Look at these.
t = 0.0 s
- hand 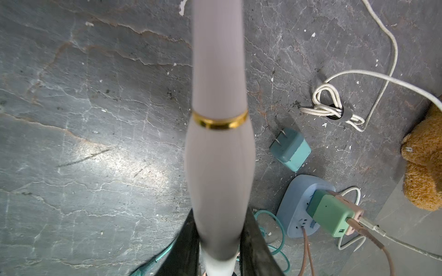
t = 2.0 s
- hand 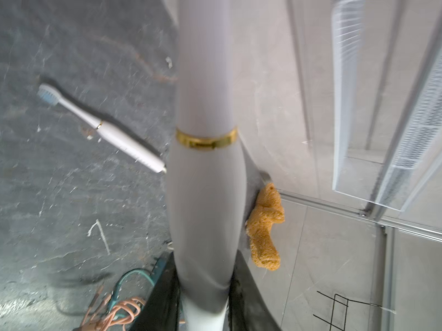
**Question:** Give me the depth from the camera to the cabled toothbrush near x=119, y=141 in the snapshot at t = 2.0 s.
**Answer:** about 28.3 cm

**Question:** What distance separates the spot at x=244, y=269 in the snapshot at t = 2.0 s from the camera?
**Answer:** about 8.4 cm

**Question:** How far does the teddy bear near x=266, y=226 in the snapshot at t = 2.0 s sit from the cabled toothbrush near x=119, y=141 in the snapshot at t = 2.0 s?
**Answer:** about 62.6 cm

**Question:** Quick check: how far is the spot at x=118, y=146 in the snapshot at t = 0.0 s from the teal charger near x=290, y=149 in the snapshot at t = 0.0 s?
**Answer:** about 19.1 cm

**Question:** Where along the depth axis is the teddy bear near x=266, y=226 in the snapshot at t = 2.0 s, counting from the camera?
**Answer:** about 74.6 cm

